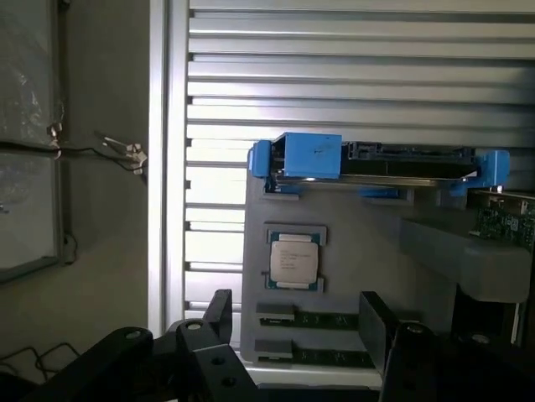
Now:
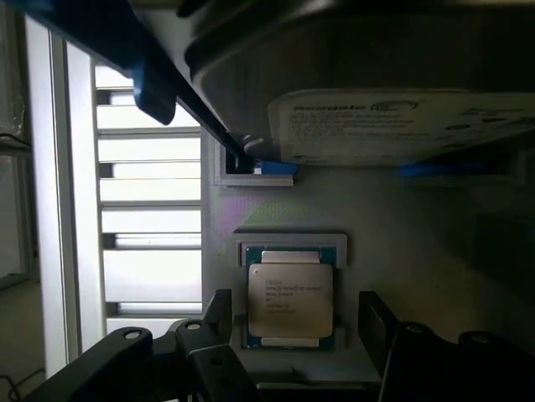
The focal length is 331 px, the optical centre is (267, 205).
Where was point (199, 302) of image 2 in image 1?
[241, 264]
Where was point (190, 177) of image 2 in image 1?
[239, 191]
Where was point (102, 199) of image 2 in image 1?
[187, 201]
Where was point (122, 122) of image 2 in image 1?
[201, 157]
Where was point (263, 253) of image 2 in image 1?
[280, 235]
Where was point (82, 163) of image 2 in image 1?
[175, 179]
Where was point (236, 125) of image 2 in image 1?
[280, 181]
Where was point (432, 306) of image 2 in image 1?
[373, 270]
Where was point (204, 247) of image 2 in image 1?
[246, 230]
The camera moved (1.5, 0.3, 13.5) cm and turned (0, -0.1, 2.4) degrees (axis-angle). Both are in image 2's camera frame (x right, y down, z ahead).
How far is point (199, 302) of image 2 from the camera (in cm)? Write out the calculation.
Match in image 1: (241, 264)
Lens distortion: small
With the camera's turn undone = (241, 264) rotated by (0, 0.1, -2.4) degrees = (244, 265)
Disparity in x = 244 − 199 = 45 px
Pixels from centre = 244 − 267 = -23 px
Depth = (focal length × move right − pixels from centre × move ahead) ÷ disparity = (331 × 1.5 − (-23) × 13.5) ÷ 45 = (496.5 − (-310.5)) ÷ 45 = 807 ÷ 45 = 17.9 cm
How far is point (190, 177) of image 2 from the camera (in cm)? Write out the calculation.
Match in image 1: (239, 191)
Lens distortion: small
With the camera's turn undone = (239, 191) rotated by (0, 0.1, -2.4) degrees = (239, 192)
Disparity in x = 239 − 190 = 49 px
Pixels from centre = 239 − 267 = -28 px
Depth = (focal length × move right − pixels from centre × move ahead) ÷ disparity = (331 × 1.5 − (-28) × 13.5) ÷ 49 = (496.5 − (-378)) ÷ 49 = 874.5 ÷ 49 = 17.8 cm
